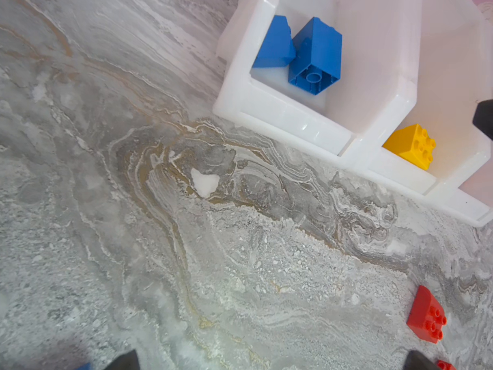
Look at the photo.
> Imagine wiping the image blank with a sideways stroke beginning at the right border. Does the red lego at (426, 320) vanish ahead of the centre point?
yes
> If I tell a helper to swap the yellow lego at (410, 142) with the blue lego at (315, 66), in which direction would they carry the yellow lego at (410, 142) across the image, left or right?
left
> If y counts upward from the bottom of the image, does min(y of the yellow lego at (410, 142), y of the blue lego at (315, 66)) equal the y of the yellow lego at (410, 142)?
yes
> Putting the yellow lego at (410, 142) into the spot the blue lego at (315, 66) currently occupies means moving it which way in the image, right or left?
left
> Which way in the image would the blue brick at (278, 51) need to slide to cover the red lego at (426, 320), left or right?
right
